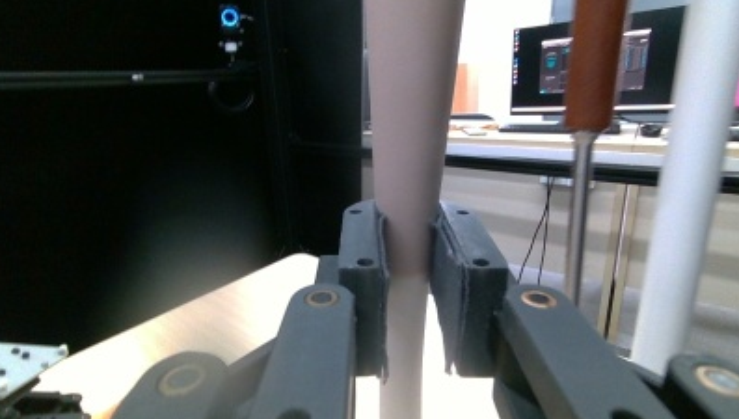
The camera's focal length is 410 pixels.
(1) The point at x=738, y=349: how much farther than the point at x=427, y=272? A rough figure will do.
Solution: roughly 1.17 m
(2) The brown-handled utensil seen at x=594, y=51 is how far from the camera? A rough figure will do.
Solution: roughly 0.14 m
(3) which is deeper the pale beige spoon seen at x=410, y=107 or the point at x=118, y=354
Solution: the point at x=118, y=354
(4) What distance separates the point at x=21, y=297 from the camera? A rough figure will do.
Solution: roughly 1.11 m
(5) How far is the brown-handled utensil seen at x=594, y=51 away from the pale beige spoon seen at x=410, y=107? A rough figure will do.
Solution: roughly 0.10 m
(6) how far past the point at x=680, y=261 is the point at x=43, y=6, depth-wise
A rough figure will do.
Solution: roughly 0.89 m
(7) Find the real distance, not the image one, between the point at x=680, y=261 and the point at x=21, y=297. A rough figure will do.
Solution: roughly 1.46 m
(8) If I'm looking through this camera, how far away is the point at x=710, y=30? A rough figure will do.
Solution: roughly 0.14 m
